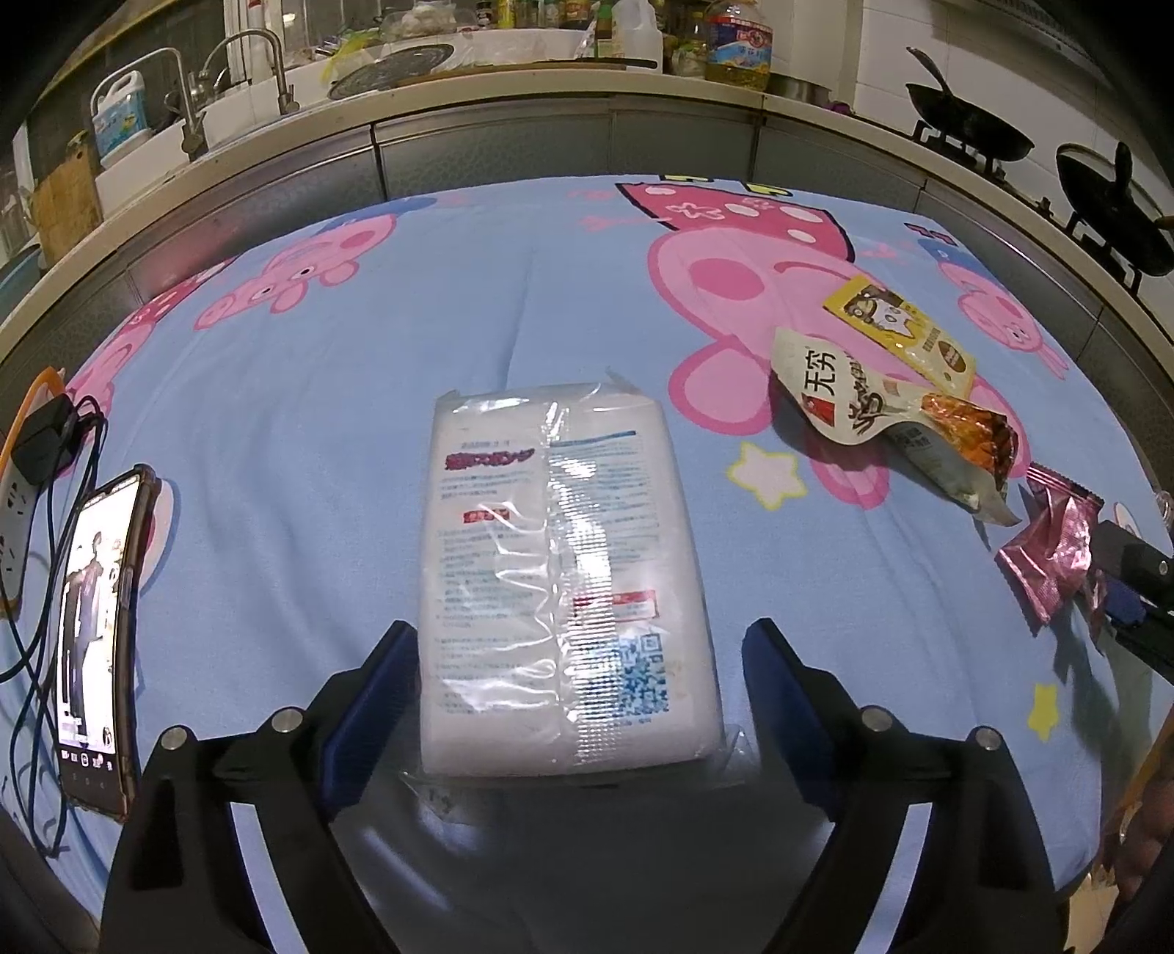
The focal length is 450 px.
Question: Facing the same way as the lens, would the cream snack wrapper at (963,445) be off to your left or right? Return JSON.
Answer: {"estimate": "right"}

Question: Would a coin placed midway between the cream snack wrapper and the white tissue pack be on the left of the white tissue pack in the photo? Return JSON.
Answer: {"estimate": "no"}

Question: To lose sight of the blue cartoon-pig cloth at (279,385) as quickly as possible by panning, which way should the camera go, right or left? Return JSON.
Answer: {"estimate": "right"}

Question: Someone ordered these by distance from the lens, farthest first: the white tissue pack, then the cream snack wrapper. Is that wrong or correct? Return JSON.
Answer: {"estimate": "wrong"}

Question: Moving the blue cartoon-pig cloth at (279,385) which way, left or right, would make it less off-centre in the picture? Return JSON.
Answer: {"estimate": "right"}

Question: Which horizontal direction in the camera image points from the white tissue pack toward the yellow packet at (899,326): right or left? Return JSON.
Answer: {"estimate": "right"}

